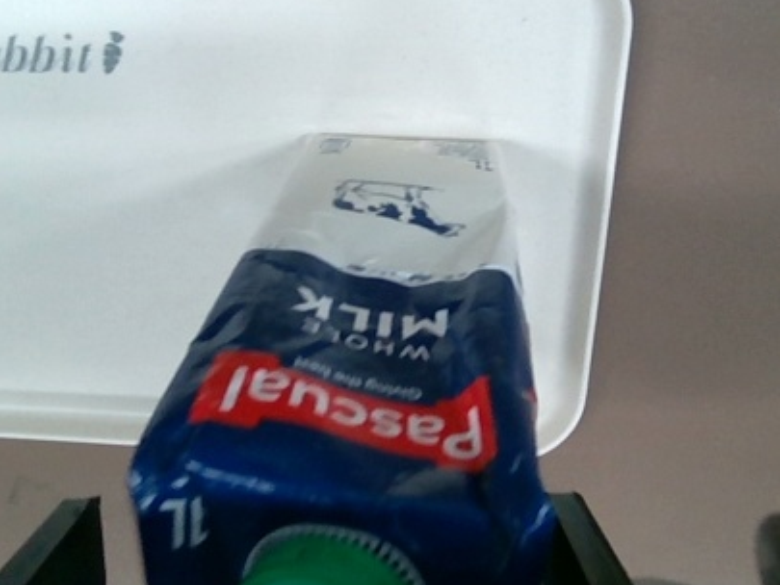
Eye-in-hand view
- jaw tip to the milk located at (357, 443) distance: 45 millimeters.
